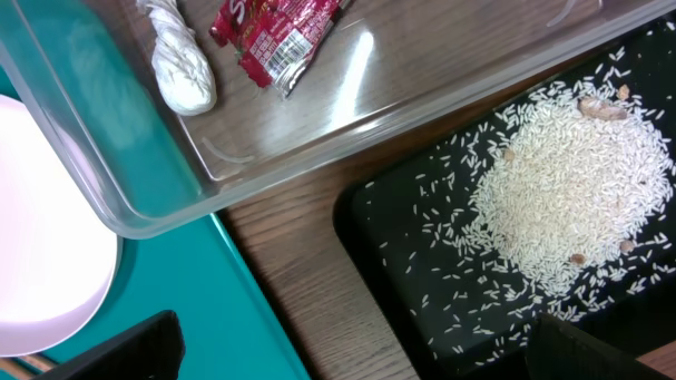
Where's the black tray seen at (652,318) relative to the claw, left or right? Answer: I'd say right.
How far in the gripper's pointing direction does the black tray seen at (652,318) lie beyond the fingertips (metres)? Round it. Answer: I'd say 0.12 m.
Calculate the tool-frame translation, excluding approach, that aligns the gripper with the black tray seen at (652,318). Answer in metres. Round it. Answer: The gripper should go 0.21 m to the right and 0.11 m down.
